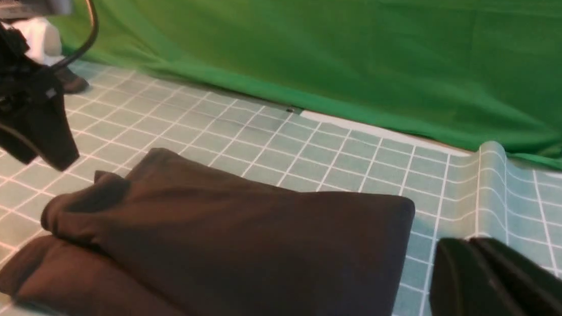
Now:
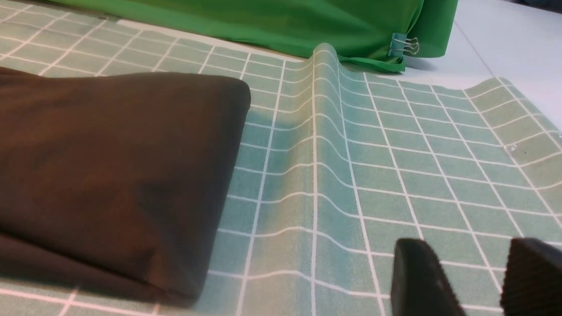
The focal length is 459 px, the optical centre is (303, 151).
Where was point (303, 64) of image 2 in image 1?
[468, 160]
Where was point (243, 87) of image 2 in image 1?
[408, 205]
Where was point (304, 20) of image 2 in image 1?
[472, 115]
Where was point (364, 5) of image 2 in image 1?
[537, 103]
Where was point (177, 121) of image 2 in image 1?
[352, 242]
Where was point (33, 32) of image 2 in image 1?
[238, 129]
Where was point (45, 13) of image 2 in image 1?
[247, 108]
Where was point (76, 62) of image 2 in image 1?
[270, 159]
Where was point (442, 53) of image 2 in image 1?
out of view
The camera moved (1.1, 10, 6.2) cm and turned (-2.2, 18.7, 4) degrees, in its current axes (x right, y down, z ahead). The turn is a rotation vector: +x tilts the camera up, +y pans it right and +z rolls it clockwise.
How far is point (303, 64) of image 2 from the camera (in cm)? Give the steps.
In image 1: (468, 160)
Lens distortion: small
Without the rotation = (468, 160) rotated by (2.2, -18.7, -4) degrees = (311, 136)
Disparity in y = 136 - 64 = 72 px
Pixels from centre = 136 - 151 = -15 px
Depth = (focal length × move down - pixels from centre × move ahead) / disparity = (459 × 10 - (-15) × 6.2) / 72 = (4590 - (-93)) / 72 = 4683 / 72 = 65.0 cm
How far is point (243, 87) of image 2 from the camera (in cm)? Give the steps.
In image 1: (408, 205)
Lens distortion: small
Without the rotation = (408, 205) rotated by (2.2, -18.7, -4) degrees = (259, 184)
Disparity in y = 184 - 87 = 97 px
Pixels from centre = 184 - 151 = 33 px
Depth = (focal length × move down - pixels from centre × move ahead) / disparity = (459 × 10 - 33 × 6.2) / 97 = (4590 - 204.6) / 97 = 4385.4 / 97 = 45.2 cm
